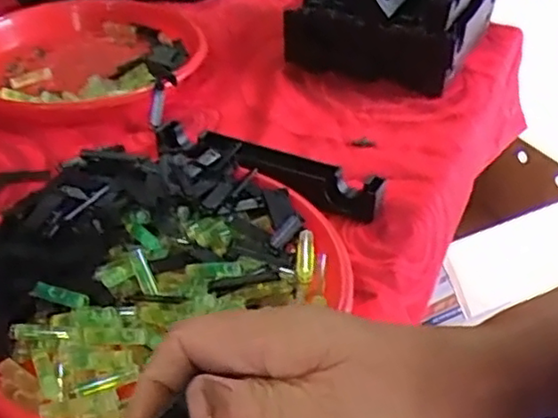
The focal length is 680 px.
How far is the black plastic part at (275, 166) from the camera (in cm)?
53.2
